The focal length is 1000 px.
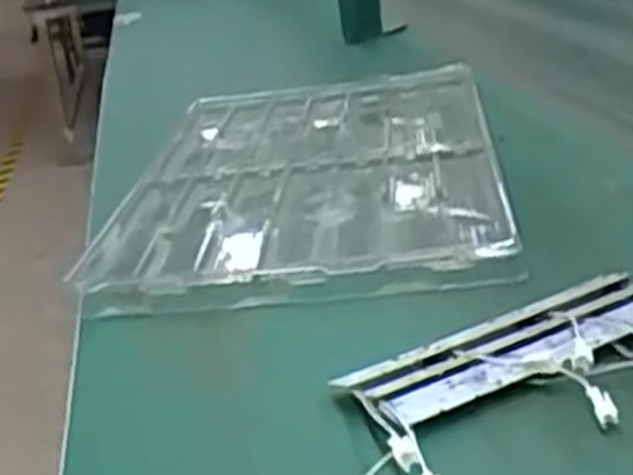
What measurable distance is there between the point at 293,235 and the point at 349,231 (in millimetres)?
43

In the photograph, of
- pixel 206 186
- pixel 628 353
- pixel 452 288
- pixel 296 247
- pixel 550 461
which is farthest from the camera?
pixel 206 186

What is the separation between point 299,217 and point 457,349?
0.267 meters

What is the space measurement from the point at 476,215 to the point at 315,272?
165mm

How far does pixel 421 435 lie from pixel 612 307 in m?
0.151

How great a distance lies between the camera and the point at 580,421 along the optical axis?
493 mm

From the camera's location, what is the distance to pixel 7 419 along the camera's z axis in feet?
6.606

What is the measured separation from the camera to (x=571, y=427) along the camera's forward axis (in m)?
0.491

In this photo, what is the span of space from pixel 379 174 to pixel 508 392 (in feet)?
1.224

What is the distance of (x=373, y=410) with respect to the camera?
0.508 m

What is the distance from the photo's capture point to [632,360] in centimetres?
52.3

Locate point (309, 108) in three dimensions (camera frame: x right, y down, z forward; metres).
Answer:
(-0.008, -0.141, 1.085)

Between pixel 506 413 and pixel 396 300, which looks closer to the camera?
pixel 506 413

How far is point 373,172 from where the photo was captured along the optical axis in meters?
0.868

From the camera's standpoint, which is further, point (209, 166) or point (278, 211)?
point (209, 166)

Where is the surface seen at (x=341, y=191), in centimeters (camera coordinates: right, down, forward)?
(2.1, -3.8, 83.1)

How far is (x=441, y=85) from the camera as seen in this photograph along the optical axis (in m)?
1.090

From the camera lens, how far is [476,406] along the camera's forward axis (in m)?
0.508

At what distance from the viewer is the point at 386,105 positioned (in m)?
1.056

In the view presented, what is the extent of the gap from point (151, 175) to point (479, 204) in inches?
12.33

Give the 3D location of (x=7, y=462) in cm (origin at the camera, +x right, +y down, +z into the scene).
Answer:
(-62.3, 45.4, 201.9)

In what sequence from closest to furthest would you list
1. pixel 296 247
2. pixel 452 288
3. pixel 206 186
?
1. pixel 452 288
2. pixel 296 247
3. pixel 206 186
